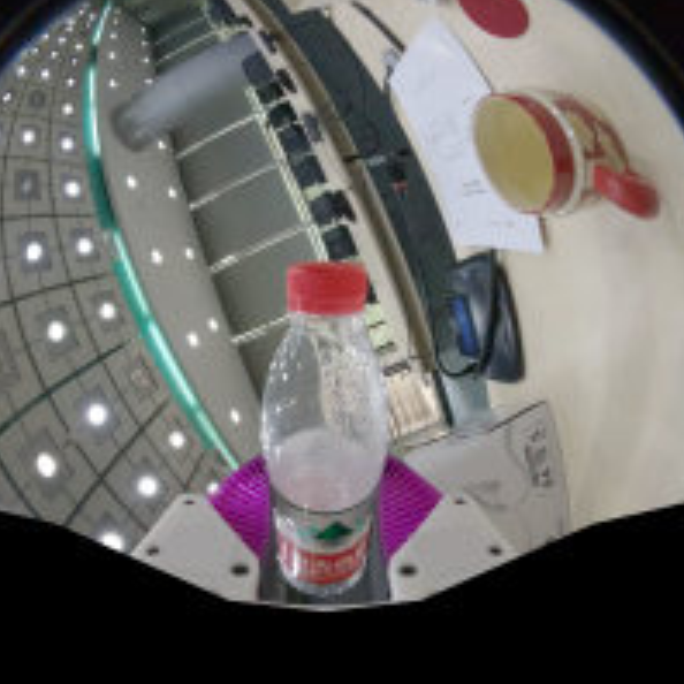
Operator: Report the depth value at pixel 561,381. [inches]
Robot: About 11.7 in
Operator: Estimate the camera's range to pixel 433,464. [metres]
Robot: About 0.348 m
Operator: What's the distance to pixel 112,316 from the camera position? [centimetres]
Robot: About 223.9 cm
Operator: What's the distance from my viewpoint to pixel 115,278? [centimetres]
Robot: About 242.5 cm
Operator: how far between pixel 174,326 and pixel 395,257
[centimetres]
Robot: About 297.8 cm
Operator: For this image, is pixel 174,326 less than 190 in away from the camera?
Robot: Yes
